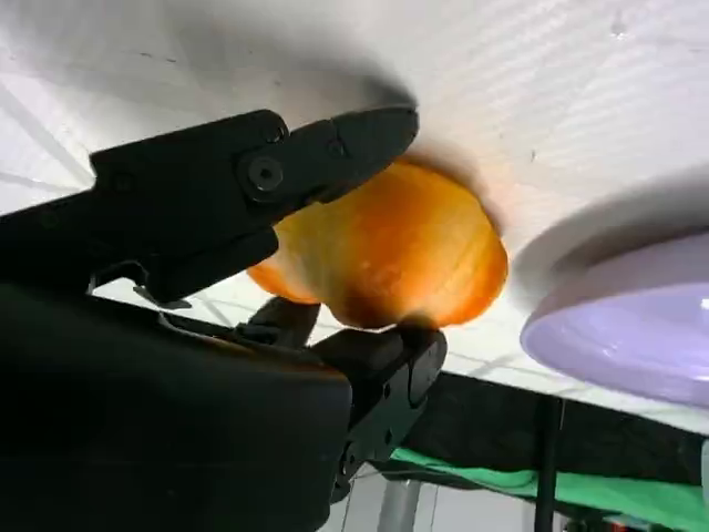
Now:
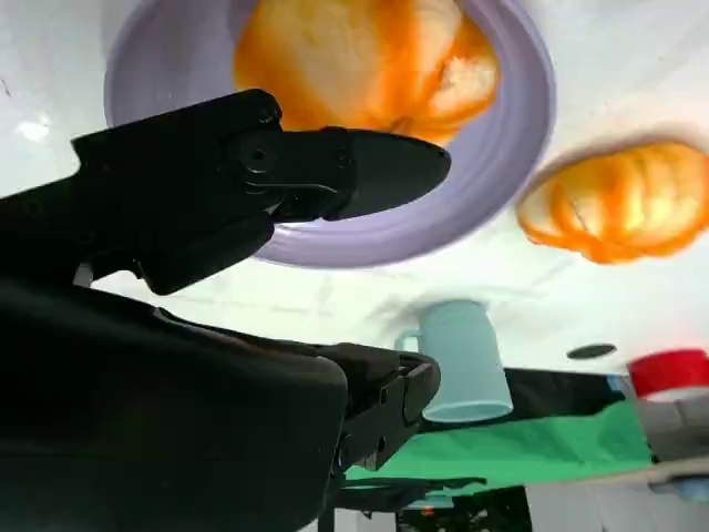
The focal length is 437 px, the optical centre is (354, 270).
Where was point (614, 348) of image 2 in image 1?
out of view
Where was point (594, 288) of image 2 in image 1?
out of view
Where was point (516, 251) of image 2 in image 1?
out of view
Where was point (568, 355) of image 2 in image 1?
out of view
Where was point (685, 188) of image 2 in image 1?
out of view
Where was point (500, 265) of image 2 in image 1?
out of view
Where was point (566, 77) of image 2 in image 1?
out of view
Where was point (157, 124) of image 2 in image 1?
on the gripper
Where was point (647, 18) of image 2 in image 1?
out of view
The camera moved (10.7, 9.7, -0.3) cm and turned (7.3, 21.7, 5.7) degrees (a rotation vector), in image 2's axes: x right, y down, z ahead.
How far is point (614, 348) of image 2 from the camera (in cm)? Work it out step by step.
Match in image 1: out of view, so can't triangulate
Depth ≈ 52.0 cm
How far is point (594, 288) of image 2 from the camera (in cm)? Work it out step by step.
Match in image 1: out of view, so can't triangulate
Depth ≈ 38.1 cm
